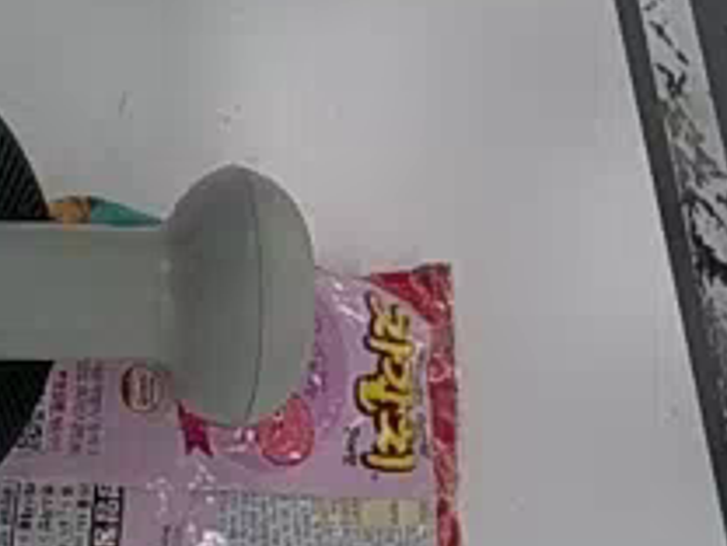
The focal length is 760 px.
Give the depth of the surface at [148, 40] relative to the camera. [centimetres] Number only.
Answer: 33.1
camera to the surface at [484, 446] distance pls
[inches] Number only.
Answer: 15.8
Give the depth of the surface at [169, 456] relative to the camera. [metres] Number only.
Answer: 0.229
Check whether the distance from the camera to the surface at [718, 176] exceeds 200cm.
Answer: yes
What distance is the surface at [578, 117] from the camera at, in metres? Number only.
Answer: 0.560
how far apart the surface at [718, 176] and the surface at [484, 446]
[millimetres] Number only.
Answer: 2548
